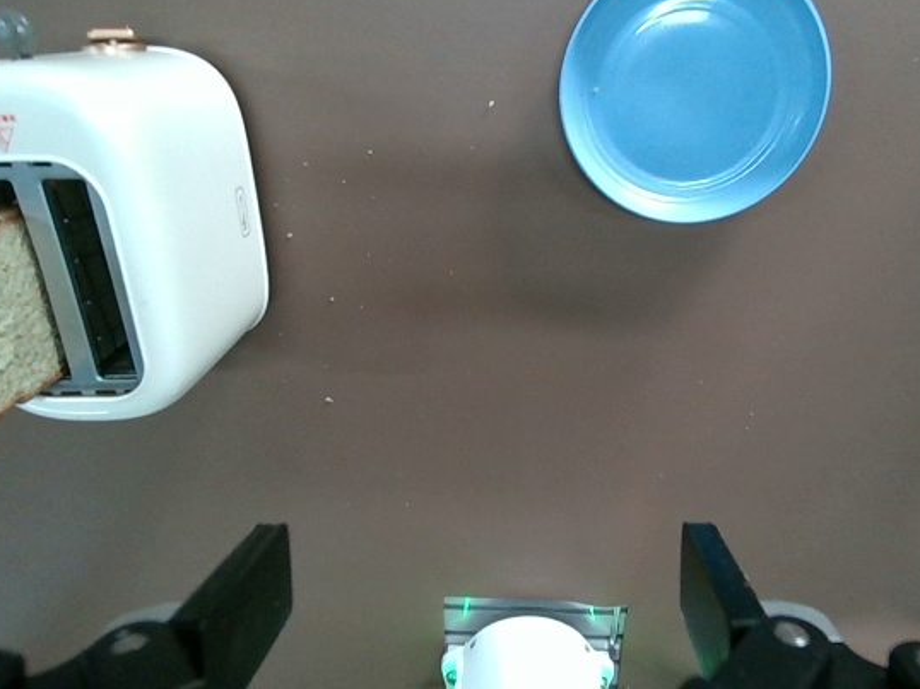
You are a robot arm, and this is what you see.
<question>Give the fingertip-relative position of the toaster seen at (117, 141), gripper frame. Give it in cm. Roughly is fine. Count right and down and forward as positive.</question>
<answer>[-22, -12, 21]</answer>
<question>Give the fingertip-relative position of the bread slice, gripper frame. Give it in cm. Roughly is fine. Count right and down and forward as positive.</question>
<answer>[-29, -1, 22]</answer>
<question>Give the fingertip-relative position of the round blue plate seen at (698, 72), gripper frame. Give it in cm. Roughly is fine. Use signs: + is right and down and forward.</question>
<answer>[14, -19, 35]</answer>
